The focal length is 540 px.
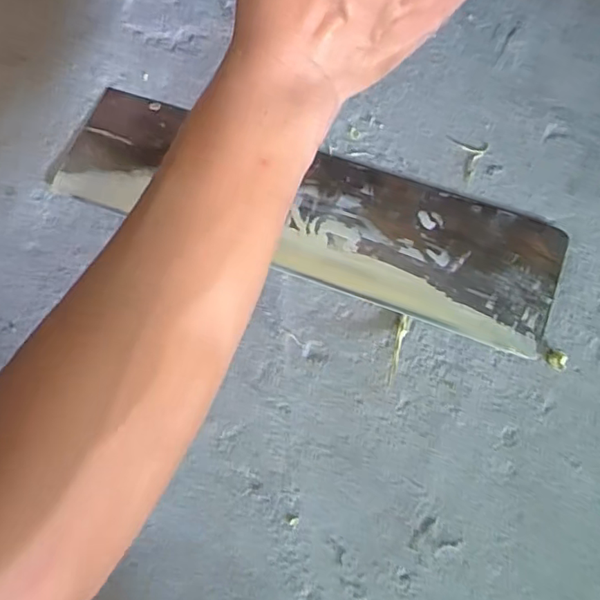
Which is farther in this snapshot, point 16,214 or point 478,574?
point 16,214

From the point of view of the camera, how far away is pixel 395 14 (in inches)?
9.31

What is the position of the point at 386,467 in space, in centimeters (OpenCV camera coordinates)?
(5.1, 9.8, 31.6)

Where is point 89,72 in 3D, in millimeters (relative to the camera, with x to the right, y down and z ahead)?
(-154, -167, 396)

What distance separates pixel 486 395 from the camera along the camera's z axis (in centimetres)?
32.5

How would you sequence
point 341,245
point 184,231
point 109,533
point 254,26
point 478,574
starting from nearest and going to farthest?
point 109,533 < point 184,231 < point 254,26 < point 478,574 < point 341,245

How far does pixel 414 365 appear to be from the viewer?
1.089ft

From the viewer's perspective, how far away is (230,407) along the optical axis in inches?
12.93

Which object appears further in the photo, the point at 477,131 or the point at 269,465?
the point at 477,131

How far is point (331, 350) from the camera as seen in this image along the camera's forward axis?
0.337 metres

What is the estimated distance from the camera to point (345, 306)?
13.54 inches

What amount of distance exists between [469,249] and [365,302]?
75mm

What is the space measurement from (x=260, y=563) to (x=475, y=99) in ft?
1.084

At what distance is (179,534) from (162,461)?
0.127 meters

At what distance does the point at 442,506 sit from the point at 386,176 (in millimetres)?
209

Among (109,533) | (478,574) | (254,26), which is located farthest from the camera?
(478,574)

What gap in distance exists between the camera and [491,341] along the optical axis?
1.068 feet

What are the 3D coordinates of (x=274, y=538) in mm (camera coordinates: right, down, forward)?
(-15, 135, 306)

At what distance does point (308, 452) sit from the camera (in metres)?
0.320

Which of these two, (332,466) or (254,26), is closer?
(254,26)

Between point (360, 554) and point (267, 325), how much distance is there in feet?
0.469

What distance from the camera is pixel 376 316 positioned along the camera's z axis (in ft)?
1.118

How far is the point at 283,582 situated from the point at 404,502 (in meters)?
0.081
